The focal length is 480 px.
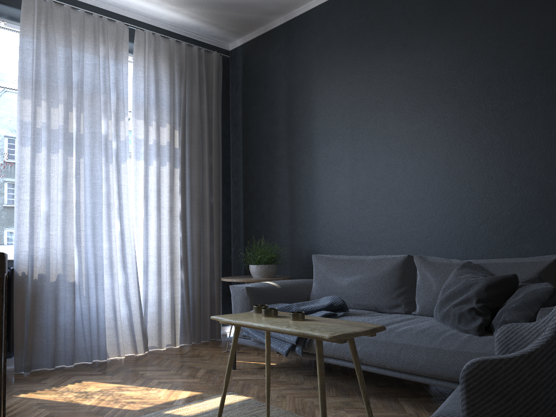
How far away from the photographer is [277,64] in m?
4.54

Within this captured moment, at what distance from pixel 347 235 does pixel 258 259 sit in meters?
0.73

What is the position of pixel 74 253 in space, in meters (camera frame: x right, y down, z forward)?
(-1.56, 0.29, 3.70)

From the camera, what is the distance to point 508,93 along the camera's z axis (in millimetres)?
2966

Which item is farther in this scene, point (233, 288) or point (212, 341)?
point (212, 341)

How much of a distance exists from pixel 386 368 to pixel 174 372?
1.57m

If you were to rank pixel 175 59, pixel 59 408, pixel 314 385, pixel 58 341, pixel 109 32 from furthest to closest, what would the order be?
1. pixel 175 59
2. pixel 109 32
3. pixel 58 341
4. pixel 314 385
5. pixel 59 408

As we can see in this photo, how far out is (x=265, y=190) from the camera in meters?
4.60

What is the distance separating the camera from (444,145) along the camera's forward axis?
10.7ft

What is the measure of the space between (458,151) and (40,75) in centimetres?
305

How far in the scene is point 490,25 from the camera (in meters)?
3.06

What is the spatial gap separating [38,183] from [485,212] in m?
3.10

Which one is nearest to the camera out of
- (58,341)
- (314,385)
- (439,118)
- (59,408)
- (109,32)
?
(59,408)

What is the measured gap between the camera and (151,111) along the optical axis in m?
4.18

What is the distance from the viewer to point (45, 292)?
3.54 metres

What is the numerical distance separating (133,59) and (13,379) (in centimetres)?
268

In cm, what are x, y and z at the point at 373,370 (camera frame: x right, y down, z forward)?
(50, 80, 250)

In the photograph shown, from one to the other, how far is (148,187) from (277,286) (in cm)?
146

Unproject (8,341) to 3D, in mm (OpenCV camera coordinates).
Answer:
(-1904, 889, 3408)

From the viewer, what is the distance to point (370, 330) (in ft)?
5.81

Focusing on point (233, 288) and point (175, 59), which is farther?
point (175, 59)

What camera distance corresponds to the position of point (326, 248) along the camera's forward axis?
4014 millimetres

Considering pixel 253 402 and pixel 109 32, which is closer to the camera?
pixel 253 402
